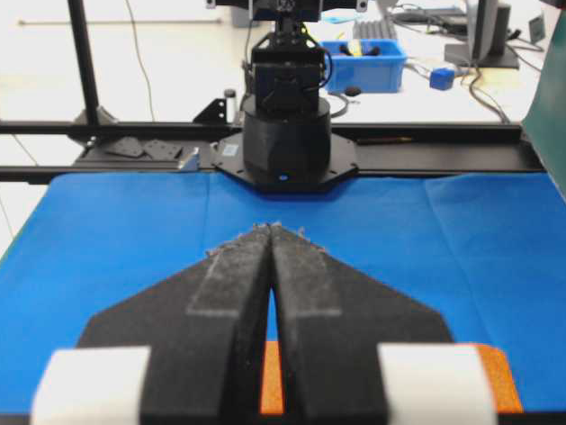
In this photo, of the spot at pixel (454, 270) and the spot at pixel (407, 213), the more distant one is the spot at pixel (407, 213).
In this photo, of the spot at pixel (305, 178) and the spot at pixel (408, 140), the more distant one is the spot at pixel (408, 140).
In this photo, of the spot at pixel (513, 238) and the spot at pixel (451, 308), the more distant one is the spot at pixel (513, 238).
